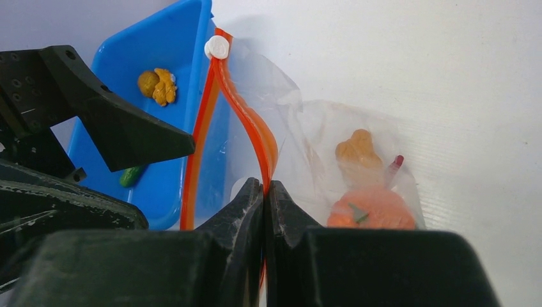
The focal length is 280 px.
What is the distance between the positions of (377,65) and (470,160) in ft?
0.587

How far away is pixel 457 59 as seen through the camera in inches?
13.92

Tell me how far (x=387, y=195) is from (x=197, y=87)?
291 millimetres

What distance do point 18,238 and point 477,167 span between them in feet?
1.288

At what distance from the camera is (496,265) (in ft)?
0.897

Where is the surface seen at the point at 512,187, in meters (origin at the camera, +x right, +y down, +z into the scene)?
(0.257, 0.037, 0.287)

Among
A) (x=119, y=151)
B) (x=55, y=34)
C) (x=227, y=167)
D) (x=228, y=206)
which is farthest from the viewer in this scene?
(x=55, y=34)

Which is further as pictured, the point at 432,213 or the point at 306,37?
the point at 306,37

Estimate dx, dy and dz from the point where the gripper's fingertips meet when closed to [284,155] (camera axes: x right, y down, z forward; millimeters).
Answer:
(25, -14, 268)

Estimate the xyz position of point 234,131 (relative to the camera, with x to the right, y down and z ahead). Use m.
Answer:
(-0.060, -0.037, 0.492)

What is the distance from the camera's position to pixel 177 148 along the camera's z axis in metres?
0.209

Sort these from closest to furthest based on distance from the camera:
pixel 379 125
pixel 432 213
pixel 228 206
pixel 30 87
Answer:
pixel 228 206 < pixel 30 87 < pixel 432 213 < pixel 379 125

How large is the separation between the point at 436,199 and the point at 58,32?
0.717 meters

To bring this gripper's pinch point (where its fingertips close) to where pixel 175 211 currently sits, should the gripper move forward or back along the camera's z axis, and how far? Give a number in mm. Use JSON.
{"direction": "forward", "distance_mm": 185}

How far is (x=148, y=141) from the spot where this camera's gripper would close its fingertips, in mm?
109

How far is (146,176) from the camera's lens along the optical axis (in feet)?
1.851

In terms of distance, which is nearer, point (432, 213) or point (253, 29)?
point (432, 213)

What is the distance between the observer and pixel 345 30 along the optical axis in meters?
0.450

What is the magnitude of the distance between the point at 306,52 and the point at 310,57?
1.4cm

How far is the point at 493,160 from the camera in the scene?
30.1 centimetres

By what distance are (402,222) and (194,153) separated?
0.808 ft

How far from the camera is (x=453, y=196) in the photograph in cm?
30.9

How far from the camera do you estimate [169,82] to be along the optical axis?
0.599 m

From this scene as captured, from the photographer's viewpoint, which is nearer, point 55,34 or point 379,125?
point 379,125

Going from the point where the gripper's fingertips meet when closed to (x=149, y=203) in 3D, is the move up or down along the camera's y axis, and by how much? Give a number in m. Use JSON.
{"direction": "down", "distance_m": 0.080}

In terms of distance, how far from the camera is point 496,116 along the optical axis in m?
0.313

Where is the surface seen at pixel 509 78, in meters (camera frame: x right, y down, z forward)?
(0.282, -0.086, 0.319)
